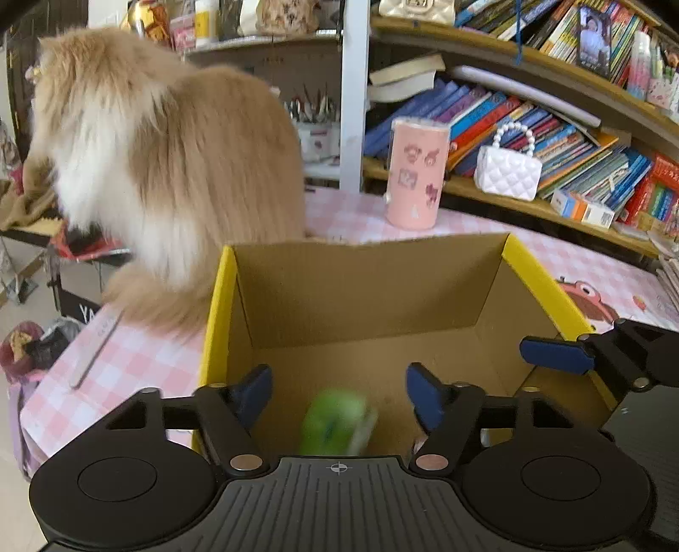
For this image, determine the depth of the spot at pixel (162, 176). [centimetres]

23.5 centimetres or so.

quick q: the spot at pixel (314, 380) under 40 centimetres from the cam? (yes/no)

yes

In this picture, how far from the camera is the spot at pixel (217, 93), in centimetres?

About 24.0 centimetres from the camera.

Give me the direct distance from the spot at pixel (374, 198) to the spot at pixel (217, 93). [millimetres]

Around 357 millimetres, point to point.

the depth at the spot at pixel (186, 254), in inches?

That's 10.4 inches.

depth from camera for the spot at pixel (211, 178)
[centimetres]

Roughly 25.3 centimetres.

